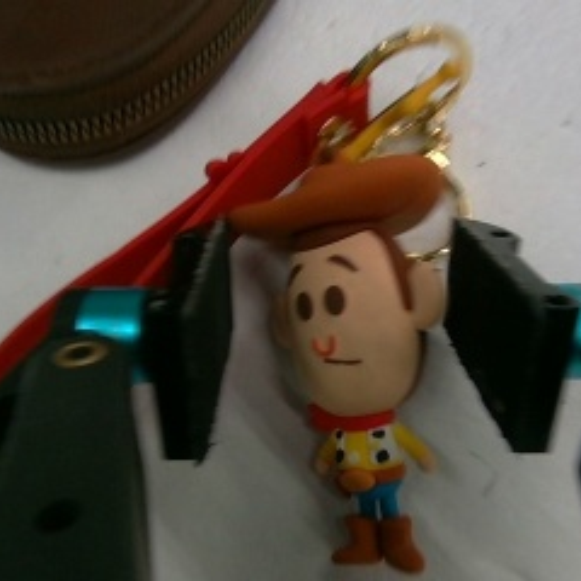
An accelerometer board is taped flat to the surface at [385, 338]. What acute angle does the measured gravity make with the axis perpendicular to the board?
21 degrees

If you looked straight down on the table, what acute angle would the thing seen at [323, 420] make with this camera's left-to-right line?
6 degrees

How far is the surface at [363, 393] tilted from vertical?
59 degrees

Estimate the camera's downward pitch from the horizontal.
70 degrees

